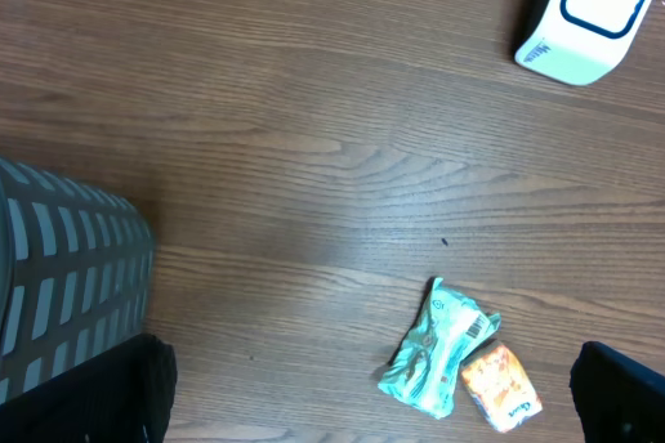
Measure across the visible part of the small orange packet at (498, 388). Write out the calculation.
Actual size ~ 5.6 cm
Endpoints: (476, 403), (525, 372)
Size in the image = sqrt((525 - 476)**2 + (403 - 372)**2) = 58 px
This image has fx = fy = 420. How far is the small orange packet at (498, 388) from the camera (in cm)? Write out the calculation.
Depth = focal length * actual size / size in the image = 420 * 5.6 / 58 = 40.6 cm
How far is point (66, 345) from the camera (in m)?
0.214
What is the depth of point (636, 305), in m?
0.453
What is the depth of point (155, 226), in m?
0.388
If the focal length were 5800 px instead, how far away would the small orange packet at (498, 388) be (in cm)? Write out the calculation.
Depth = focal length * actual size / size in the image = 5800 * 5.6 / 58 = 560.0 cm
